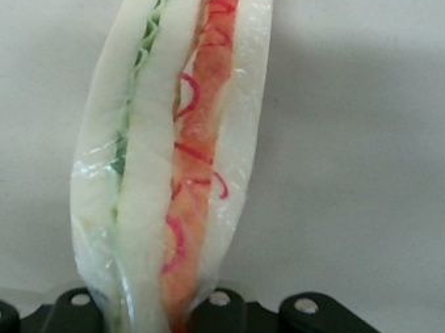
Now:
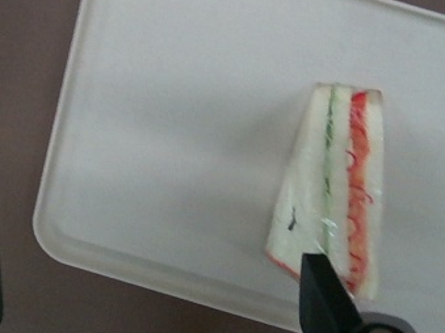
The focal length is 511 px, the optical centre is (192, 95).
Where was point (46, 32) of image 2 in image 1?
out of view
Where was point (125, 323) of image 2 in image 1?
out of view
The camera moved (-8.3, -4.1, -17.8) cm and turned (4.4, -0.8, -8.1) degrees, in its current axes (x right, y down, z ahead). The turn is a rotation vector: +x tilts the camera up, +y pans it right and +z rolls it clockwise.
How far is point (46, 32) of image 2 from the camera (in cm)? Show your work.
In image 1: out of view, so can't triangulate
Depth by eye ≈ 38.1 cm
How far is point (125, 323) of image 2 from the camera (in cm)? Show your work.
In image 1: out of view, so can't triangulate
Depth by eye ≈ 42.8 cm
